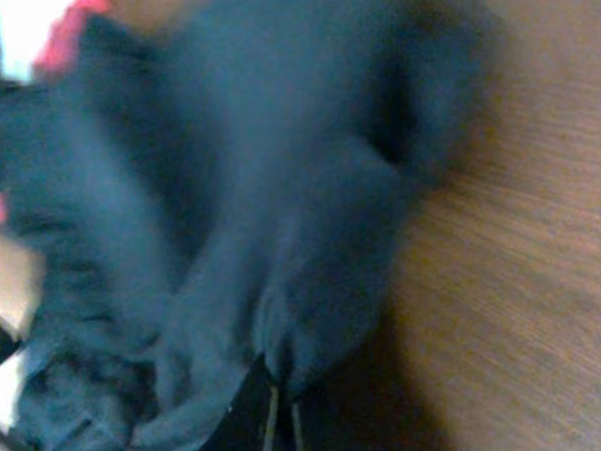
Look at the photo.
If you measured straight from point (549, 279) to point (552, 407) with a ruler, what would you get (millimeters)?
They're about 44mm apart.
Distance between point (566, 305) and point (586, 23) please
Measure in millimeters.
The distance is about 101mm.
How far back from the lens is point (496, 370) (millimeters)?
Around 155mm.
